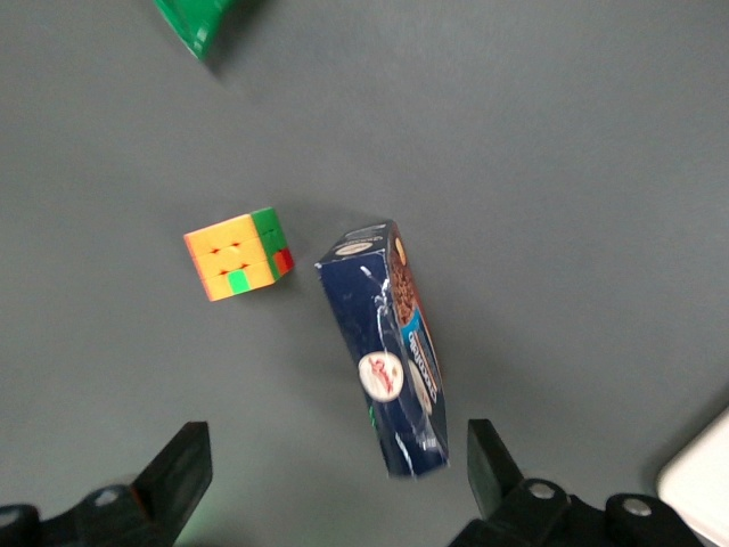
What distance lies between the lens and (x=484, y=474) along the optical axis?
0.404ft

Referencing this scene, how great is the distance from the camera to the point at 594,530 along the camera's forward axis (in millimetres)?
97

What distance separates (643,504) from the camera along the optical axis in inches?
3.68

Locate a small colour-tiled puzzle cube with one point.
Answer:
(239,254)

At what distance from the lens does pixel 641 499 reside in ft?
0.311

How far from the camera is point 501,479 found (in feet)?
0.368

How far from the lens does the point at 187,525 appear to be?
0.320 metres
